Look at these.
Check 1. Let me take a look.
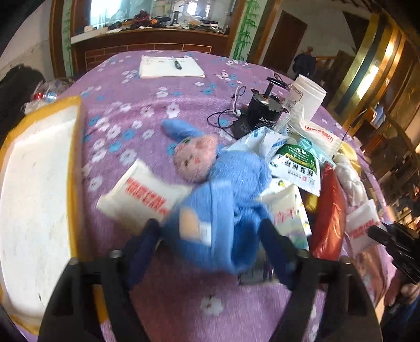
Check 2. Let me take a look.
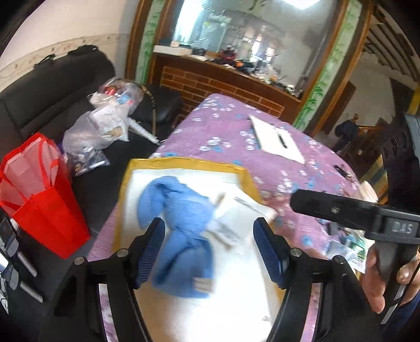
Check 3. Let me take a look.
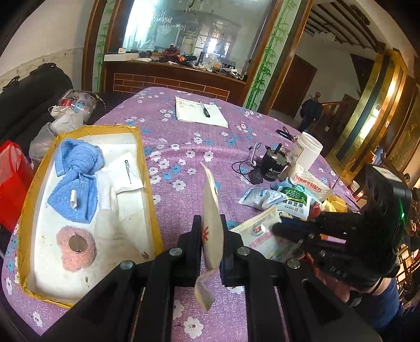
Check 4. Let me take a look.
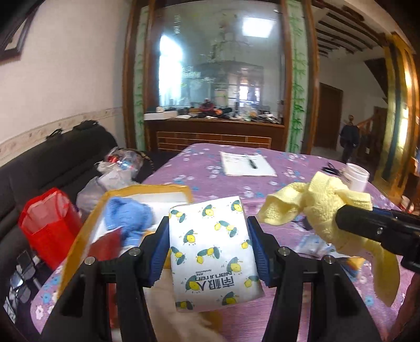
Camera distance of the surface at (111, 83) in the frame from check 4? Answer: ~50.6 in
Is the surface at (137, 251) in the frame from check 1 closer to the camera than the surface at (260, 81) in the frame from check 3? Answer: yes
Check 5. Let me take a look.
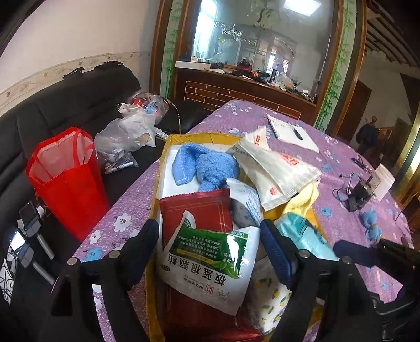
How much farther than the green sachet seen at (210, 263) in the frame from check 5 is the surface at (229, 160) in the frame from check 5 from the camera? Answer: ~4.9 in
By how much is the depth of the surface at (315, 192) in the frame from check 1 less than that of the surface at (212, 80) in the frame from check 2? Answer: 33.5 in
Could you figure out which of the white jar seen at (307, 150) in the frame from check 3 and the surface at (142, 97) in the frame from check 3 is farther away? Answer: the surface at (142, 97) in the frame from check 3
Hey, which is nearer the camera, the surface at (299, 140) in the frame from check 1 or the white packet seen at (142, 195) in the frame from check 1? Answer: the white packet seen at (142, 195) in the frame from check 1
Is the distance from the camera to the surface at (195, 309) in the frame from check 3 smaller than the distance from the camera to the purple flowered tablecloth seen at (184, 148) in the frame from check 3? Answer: yes
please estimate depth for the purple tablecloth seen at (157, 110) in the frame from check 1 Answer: ~9.1 in
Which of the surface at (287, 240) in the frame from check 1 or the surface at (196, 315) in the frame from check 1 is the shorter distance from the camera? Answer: the surface at (287, 240) in the frame from check 1
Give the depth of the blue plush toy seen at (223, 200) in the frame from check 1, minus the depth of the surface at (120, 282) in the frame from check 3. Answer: 2.7 in
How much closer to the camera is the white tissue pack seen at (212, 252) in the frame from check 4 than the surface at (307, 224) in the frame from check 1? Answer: 2.1 in
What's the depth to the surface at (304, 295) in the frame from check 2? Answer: ~1.8 in
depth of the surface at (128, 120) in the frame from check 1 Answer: ~8.5 in
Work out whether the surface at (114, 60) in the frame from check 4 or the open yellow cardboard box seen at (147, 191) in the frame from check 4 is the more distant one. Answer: the surface at (114, 60) in the frame from check 4
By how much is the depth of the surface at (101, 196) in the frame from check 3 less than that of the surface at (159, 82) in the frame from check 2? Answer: 36.7 in
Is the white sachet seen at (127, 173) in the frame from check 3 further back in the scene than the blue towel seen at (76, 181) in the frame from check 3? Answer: yes
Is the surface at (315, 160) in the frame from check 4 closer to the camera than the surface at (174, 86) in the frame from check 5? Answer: yes
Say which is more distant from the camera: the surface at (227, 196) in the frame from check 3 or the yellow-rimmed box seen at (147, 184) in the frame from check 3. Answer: the surface at (227, 196) in the frame from check 3
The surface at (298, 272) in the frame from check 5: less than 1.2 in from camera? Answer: no
